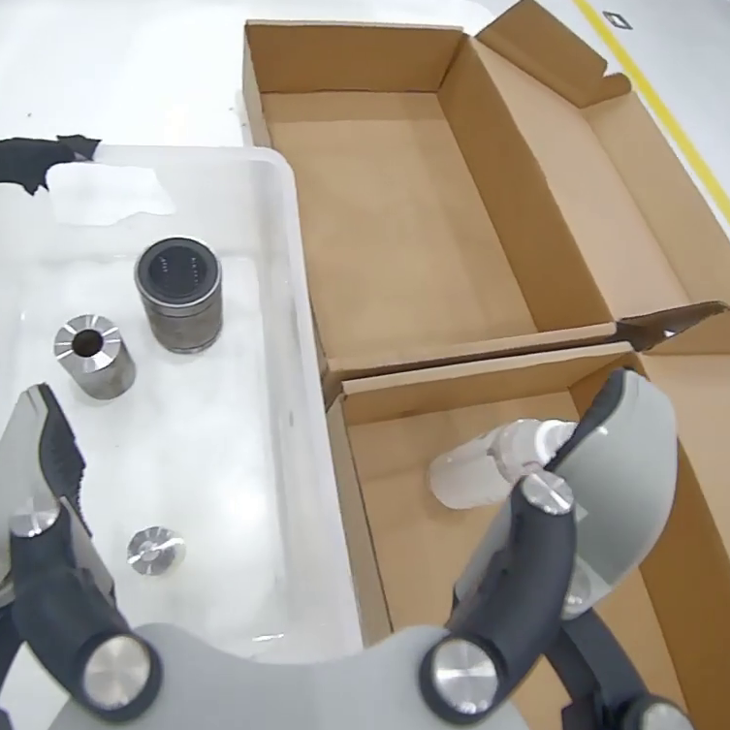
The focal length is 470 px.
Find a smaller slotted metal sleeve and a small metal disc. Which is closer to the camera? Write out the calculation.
Smaller slotted metal sleeve: at (95, 357), depth ≈ 26.9 cm
Small metal disc: at (155, 549), depth ≈ 23.5 cm
Comparison: 23.5 < 26.9
Answer: small metal disc
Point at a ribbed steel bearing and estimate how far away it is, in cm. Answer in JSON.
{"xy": [179, 293], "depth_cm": 27.4}
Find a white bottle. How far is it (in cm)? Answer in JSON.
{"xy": [478, 468], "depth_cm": 25.6}
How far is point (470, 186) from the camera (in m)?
0.43
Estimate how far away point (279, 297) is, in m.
0.31
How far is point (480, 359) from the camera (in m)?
0.29
